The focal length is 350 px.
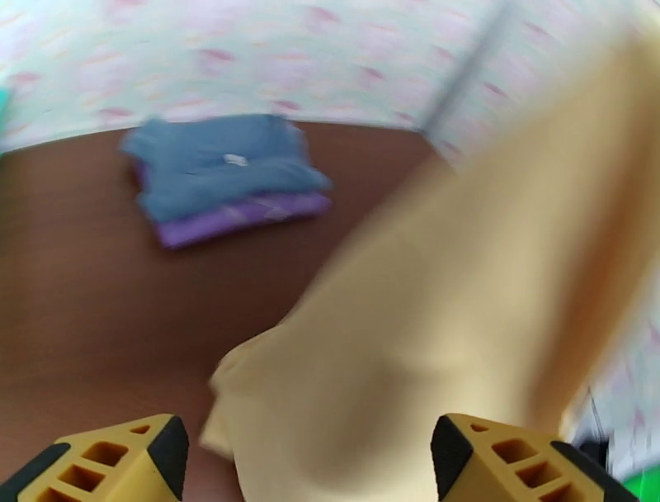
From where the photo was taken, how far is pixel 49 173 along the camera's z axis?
1.161 feet

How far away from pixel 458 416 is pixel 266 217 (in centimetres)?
36.7

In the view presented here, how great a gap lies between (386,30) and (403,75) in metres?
0.142

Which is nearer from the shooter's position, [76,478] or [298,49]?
[76,478]

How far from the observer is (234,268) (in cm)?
39.2

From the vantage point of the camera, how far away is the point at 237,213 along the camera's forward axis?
396 mm

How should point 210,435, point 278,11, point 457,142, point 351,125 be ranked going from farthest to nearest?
1. point 457,142
2. point 351,125
3. point 278,11
4. point 210,435

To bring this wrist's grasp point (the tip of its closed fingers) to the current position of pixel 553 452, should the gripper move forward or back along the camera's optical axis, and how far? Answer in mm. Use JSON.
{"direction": "back", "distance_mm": 34}

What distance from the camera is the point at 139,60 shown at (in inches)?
15.36

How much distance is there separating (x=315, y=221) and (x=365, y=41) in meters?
0.368

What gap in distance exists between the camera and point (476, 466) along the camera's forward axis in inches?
2.56

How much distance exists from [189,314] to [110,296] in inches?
3.53

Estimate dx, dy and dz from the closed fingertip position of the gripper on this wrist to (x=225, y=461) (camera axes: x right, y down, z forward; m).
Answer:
(-0.087, 0.137, 0.181)

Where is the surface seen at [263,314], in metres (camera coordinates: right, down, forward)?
(-0.058, 0.059, 0.374)

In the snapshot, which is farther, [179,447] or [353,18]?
[353,18]

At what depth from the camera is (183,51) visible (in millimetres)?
416

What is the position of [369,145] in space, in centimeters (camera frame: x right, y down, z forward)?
(10.1, -22.1, 64.5)

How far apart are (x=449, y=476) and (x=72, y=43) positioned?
563mm

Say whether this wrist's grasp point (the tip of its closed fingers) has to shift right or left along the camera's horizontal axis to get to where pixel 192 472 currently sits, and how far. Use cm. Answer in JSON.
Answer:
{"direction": "left", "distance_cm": 11.5}

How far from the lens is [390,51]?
0.581 metres

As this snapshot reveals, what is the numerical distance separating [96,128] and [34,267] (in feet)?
0.878

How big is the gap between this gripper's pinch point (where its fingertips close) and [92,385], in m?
0.283

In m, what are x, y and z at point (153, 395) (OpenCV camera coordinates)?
(-0.154, 0.127, 0.282)

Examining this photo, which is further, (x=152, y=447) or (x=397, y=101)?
(x=397, y=101)

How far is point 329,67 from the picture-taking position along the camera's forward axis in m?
0.568

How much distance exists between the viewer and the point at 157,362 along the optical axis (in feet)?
0.987

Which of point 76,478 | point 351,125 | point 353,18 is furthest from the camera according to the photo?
point 351,125
